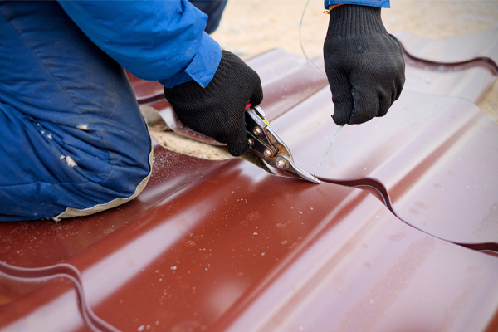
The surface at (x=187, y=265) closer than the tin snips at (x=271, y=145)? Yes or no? yes
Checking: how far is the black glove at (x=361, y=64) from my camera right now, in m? 0.76m
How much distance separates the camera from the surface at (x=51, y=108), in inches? 29in
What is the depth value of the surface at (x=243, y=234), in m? 0.73m
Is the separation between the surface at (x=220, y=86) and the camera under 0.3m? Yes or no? no
